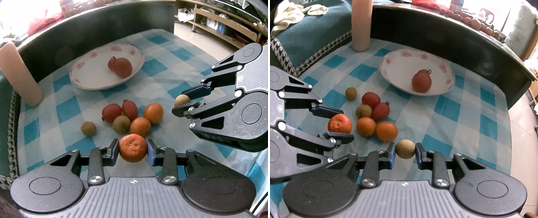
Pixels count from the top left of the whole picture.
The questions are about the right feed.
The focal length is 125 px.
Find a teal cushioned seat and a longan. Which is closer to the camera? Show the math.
Teal cushioned seat: at (312, 36), depth ≈ 21.7 cm
Longan: at (405, 149), depth ≈ 13.7 cm
Compare the depths: 13.7 < 21.7
Answer: longan
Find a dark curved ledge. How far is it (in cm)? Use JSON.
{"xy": [454, 36], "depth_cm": 28.9}
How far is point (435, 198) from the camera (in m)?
0.043
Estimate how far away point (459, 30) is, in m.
0.263
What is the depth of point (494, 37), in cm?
44.2
